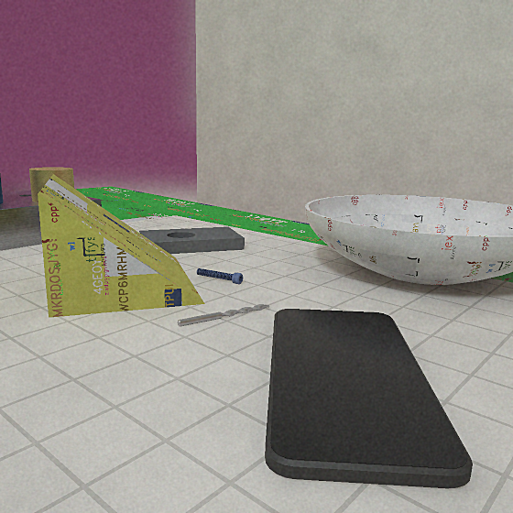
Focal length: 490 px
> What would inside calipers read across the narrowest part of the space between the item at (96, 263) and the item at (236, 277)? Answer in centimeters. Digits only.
0.8
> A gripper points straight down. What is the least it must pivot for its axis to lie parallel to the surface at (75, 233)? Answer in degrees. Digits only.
0
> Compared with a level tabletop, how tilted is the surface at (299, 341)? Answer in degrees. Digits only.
0
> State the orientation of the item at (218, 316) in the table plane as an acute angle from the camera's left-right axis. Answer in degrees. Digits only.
32
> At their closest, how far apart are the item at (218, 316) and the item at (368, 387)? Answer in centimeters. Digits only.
1.9
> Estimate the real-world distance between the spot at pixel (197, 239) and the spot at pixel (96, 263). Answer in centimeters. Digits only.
18.5
